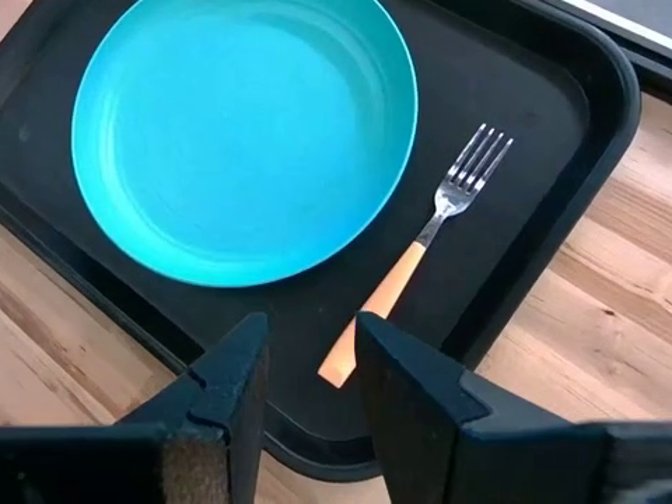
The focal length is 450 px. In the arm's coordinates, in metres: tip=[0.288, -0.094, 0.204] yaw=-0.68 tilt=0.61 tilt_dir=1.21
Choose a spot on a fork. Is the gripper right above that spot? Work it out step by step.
Fork: at (388, 291)
Going straight down, the gripper lands at: (353, 345)
Offset right in the image ≈ 0.025 m
Offset up in the image ≈ 0.034 m
Image right, in the arm's axes = (cos(yaw), sin(yaw)) = (cos(-0.68), sin(-0.68)) = (0.778, -0.629)
Image up, in the arm's axes = (-sin(yaw), cos(yaw)) = (0.629, 0.778)
Move = offset right * image right + offset up * image up = 0.025 * (0.778, -0.629) + 0.034 * (0.629, 0.778) = (0.041, 0.011) m
New position = tip + move = (0.288, -0.094) + (0.041, 0.011) = (0.329, -0.083) m
Length of the move = sqrt(0.041^2 + 0.011^2) = 0.042 m
Lined up (within 0.02 m)? 0.042 >= 0.02, so no
